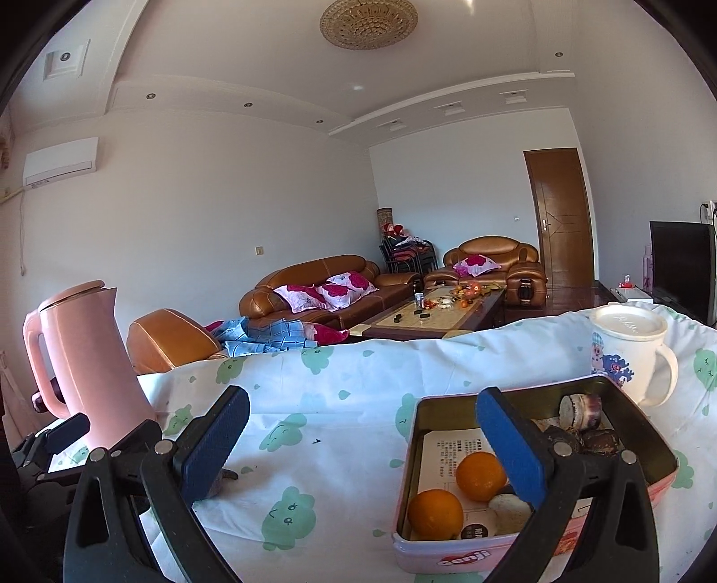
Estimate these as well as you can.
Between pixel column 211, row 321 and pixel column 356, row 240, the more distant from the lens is pixel column 356, row 240.
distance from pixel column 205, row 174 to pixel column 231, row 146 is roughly 0.51 m
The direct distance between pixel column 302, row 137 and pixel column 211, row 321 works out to 2.72 m.
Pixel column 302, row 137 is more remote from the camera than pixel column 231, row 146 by 0.81 m.
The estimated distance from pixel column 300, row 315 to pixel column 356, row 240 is 2.24 m.
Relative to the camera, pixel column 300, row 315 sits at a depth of 2.18 m.
